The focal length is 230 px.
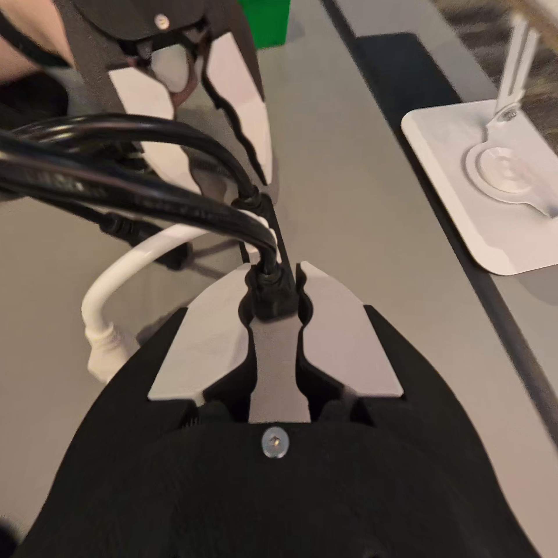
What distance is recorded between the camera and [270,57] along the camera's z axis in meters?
0.32

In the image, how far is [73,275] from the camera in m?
0.21

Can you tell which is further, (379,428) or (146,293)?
(146,293)

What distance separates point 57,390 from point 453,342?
329 millimetres

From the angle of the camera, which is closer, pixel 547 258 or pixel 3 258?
pixel 3 258

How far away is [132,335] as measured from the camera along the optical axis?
0.19 metres

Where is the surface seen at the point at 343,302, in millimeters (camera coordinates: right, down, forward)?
(27, 10, 98)

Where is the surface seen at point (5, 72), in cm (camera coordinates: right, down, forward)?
(-26.8, -20.3, 23.0)

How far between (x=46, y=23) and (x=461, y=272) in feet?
1.21

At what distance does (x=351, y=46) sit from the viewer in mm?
340

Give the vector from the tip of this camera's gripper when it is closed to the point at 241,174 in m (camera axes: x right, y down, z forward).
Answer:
(-0.022, -0.057, -0.003)

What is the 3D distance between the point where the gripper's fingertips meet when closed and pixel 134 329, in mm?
142

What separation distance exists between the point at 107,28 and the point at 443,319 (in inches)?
12.00

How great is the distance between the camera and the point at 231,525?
0.04 meters

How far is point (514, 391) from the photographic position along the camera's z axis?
0.20 m

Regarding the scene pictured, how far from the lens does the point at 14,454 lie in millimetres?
168

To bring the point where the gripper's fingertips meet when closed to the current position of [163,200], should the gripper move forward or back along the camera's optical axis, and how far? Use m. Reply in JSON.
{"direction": "back", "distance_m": 0.092}

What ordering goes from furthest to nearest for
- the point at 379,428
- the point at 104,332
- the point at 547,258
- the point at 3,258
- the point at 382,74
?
the point at 382,74
the point at 547,258
the point at 3,258
the point at 104,332
the point at 379,428

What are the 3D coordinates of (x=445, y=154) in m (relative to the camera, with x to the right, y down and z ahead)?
(0.194, -0.145, 0.273)

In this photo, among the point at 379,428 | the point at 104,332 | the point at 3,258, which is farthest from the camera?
the point at 3,258

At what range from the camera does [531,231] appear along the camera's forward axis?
243 mm

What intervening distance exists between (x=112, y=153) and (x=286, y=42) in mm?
302

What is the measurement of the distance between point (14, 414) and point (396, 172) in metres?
0.41

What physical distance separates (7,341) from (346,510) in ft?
0.91

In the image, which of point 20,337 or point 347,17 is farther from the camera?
point 347,17

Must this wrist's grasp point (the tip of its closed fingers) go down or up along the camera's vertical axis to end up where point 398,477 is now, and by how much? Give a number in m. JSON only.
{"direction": "down", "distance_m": 0.045}

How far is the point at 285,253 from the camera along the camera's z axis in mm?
212
